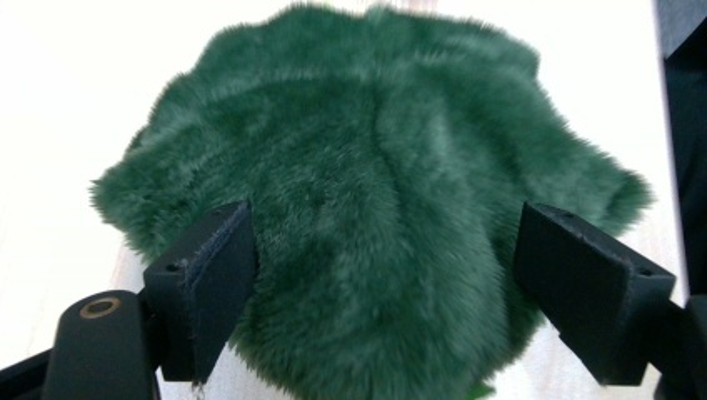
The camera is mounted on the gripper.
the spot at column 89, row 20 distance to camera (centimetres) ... 18.8
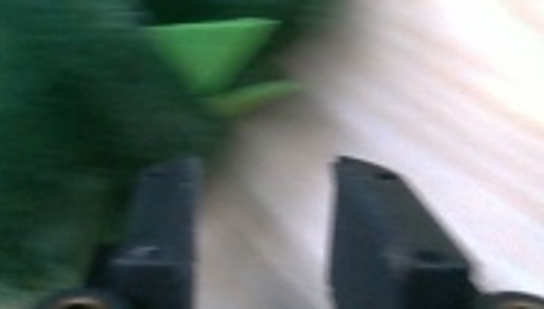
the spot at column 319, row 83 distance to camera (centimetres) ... 15.7
